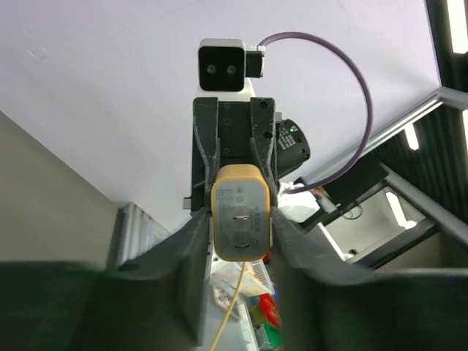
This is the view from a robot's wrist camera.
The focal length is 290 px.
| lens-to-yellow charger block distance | 13.4 centimetres. |
